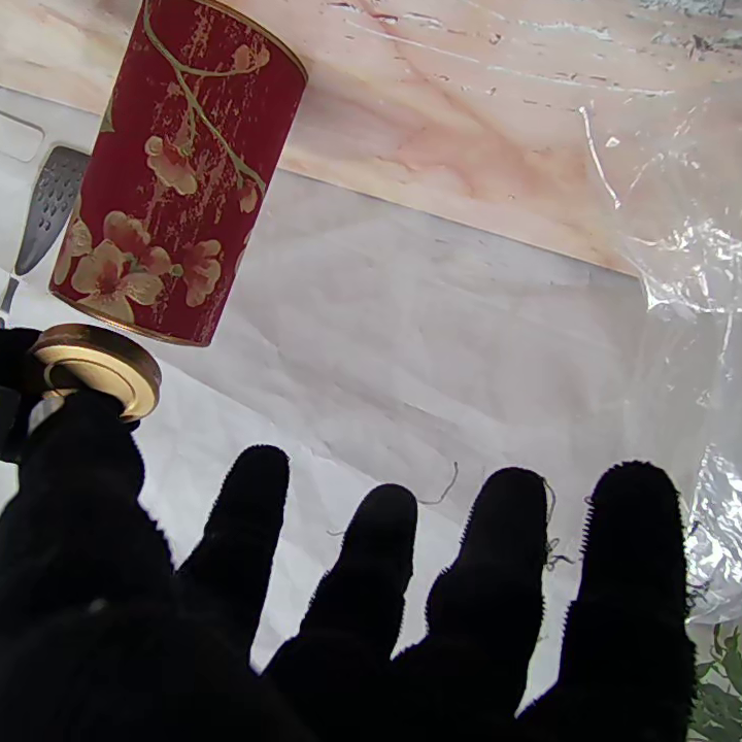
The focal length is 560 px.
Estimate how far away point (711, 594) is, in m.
0.168
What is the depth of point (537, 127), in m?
0.279
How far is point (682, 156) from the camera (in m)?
0.171
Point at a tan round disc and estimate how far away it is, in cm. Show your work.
Position in the image: (85, 351)
Edges: (33, 347), (159, 388)
Apparent size = √((159 - 33)² + (388 - 347)²) = 133 px
Physical size ≈ 8.2 cm
Depth = focal length · physical size / apparent size = 560 · 8.2 / 133 = 34.5 cm
